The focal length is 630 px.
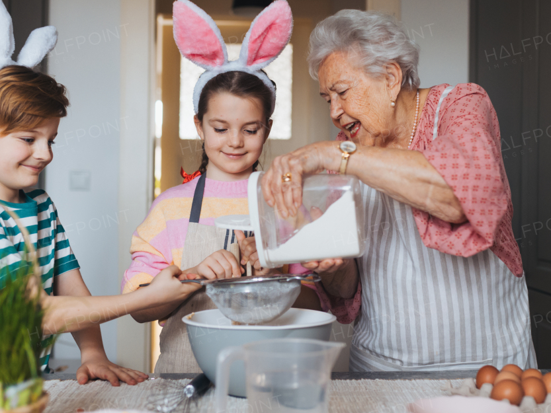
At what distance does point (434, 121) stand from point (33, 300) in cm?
88

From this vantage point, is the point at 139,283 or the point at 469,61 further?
the point at 469,61

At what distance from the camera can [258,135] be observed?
143cm

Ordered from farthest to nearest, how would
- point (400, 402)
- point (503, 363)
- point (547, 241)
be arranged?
point (547, 241) > point (503, 363) > point (400, 402)

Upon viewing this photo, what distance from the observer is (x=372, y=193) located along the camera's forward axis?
1380mm

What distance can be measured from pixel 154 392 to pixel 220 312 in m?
0.18

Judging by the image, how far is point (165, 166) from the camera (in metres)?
4.59

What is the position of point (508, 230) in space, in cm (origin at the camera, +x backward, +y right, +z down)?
(-124, 47, 5)

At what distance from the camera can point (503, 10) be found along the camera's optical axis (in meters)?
2.45

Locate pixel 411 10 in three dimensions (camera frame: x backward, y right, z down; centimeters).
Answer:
(-283, 63, -90)

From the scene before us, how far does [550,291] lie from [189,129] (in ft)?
10.4

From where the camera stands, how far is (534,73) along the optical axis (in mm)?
2175

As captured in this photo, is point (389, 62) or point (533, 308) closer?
point (389, 62)

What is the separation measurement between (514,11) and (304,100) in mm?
2307

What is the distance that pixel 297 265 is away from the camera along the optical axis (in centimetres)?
141

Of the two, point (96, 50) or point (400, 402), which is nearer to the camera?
point (400, 402)

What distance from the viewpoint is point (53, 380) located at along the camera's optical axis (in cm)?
105

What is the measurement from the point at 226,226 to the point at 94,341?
36cm

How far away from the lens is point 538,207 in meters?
2.15

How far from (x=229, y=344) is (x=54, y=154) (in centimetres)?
223

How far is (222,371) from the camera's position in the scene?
692mm

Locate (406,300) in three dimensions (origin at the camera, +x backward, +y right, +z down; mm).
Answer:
(-1314, 277, 200)

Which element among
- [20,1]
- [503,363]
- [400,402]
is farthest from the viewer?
[20,1]
